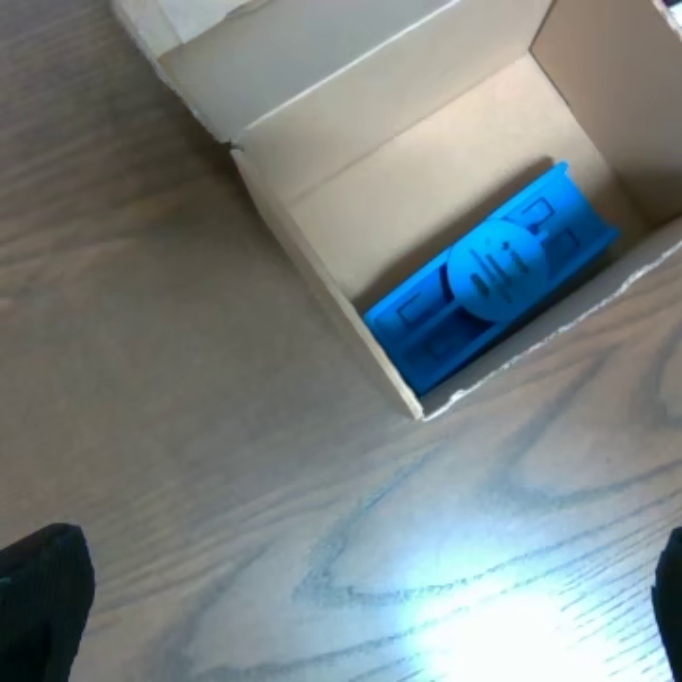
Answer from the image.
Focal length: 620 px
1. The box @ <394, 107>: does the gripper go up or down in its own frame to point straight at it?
up
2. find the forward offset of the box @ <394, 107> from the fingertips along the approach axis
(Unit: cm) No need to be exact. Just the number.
28
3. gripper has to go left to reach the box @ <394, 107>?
No
